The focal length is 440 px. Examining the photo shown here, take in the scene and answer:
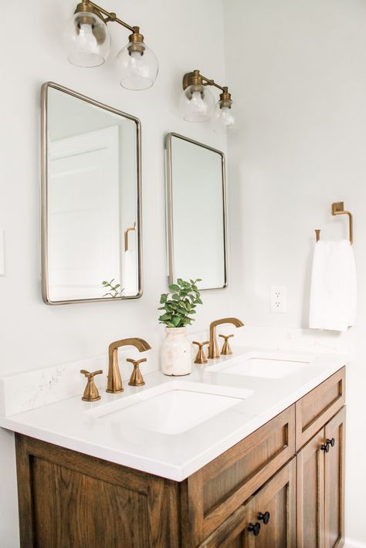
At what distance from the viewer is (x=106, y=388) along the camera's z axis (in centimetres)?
134

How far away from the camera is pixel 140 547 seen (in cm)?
94

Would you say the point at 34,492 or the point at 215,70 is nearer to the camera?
the point at 34,492

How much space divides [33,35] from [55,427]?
1.07 meters

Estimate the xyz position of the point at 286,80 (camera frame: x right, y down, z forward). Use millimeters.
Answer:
(457, -857, 1955)

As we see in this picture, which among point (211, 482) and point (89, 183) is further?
point (89, 183)

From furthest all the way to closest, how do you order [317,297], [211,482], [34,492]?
[317,297] → [34,492] → [211,482]

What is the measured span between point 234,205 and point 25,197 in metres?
1.14

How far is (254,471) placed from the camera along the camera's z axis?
1.13 m

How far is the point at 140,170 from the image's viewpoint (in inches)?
62.0

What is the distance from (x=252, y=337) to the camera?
6.77 ft

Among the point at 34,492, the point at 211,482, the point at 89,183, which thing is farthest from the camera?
the point at 89,183

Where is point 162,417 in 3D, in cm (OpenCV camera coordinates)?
(-6, 44, 135)

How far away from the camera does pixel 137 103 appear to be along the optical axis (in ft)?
5.32

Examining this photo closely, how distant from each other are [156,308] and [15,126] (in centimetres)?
80

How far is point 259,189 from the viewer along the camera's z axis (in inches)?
80.4

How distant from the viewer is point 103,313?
1.45 m

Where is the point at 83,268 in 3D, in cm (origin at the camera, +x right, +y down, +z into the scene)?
(-31, -2, 137)

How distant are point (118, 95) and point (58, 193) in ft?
1.57

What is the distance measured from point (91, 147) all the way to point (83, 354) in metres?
0.65

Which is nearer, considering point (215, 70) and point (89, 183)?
point (89, 183)

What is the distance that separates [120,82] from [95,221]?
472 mm

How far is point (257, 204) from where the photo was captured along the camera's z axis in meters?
2.05
